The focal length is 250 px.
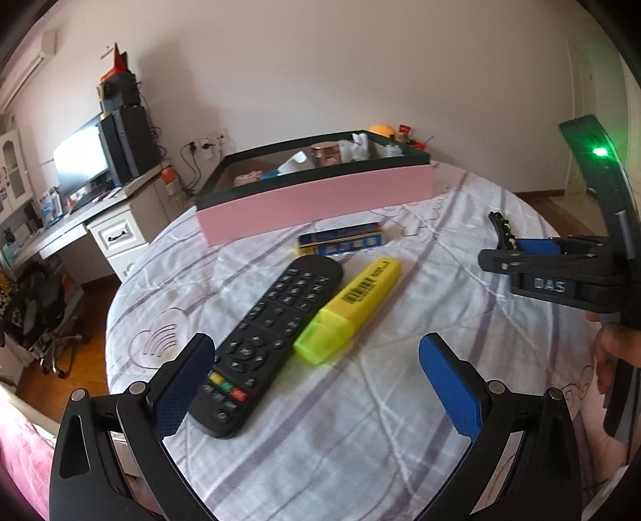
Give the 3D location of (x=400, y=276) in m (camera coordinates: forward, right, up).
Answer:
(0.182, 0.066, -0.010)

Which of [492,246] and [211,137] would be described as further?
[211,137]

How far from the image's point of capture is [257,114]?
111.9 cm

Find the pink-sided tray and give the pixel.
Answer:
[321, 196]

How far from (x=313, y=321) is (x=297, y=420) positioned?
0.194ft

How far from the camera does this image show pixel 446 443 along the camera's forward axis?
0.081 m

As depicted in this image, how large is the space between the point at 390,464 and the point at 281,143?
0.476 meters

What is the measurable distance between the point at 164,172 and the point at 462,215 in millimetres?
1178

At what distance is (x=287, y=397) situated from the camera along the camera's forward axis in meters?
0.118

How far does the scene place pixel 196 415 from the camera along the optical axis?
0.102 m

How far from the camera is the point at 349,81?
1.075 meters

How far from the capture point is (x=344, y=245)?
0.714 feet

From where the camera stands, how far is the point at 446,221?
0.765ft

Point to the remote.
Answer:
(269,340)

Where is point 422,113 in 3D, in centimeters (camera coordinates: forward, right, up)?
(121.6, 67.2, 93.2)

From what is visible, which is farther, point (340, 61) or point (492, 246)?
point (340, 61)

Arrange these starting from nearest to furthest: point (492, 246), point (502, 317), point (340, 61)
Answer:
point (502, 317) → point (492, 246) → point (340, 61)

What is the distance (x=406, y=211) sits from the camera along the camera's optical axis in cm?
26.1

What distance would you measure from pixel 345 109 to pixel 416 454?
1448mm
